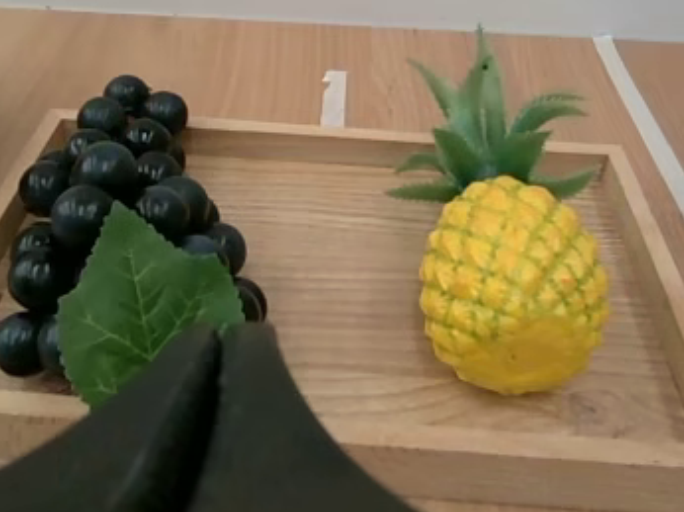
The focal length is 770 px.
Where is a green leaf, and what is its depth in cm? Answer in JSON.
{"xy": [141, 303], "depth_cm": 22.1}
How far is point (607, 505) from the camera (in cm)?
22.6
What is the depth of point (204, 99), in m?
0.41
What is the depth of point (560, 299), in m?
0.22
